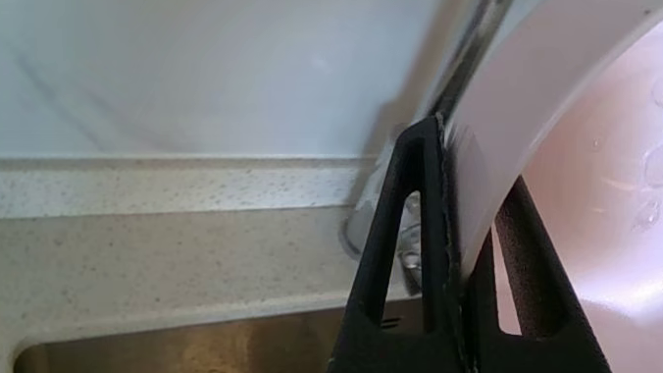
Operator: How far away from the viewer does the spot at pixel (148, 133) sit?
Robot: 46.0 centimetres
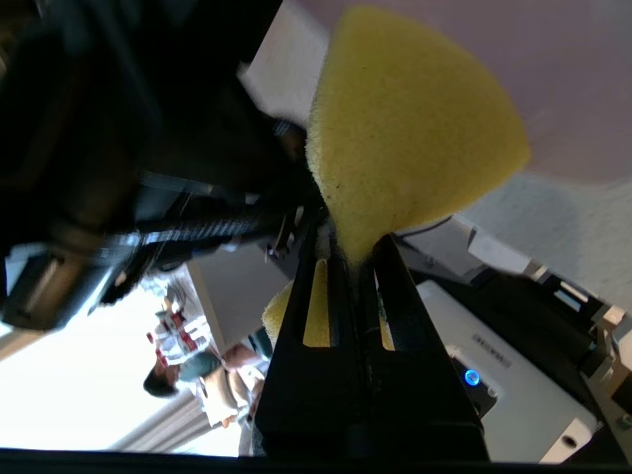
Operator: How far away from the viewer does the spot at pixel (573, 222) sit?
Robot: 26.8 centimetres
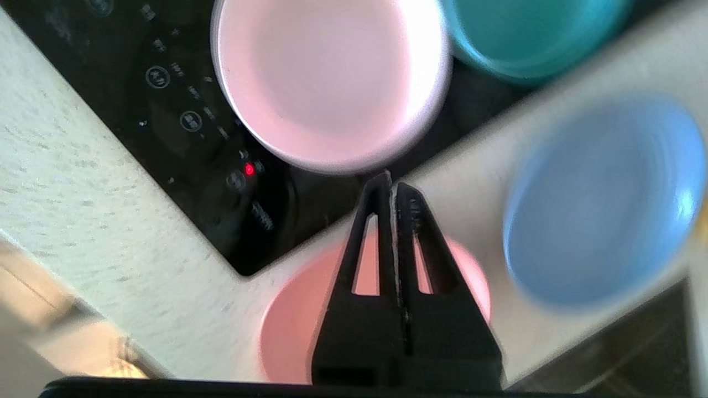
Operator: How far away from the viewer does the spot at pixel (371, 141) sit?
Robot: 25.7 centimetres
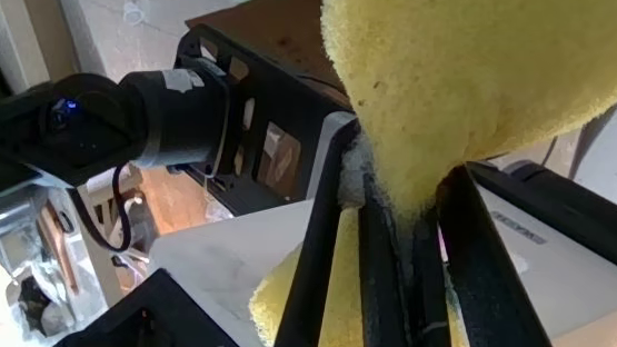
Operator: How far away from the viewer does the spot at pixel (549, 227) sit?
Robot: 45.1 centimetres
